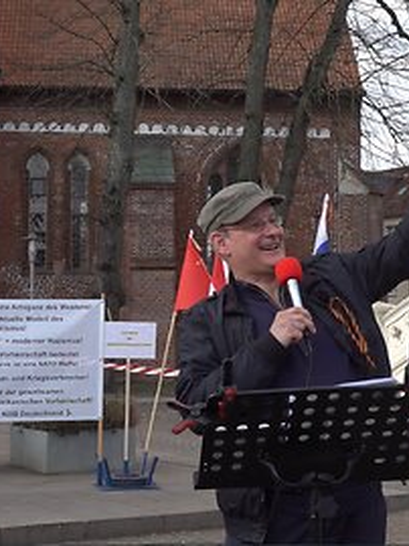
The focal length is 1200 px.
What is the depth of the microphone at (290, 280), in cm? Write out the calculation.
Opposite edges: (292, 256), (292, 306)
Physical span across the view ~ 13.6 cm
Span in pixels = 306 - 256 = 50 px
Distance = focal length * physical span / span in pixels = 1200 * 13.6 / 50 = 326.4 cm
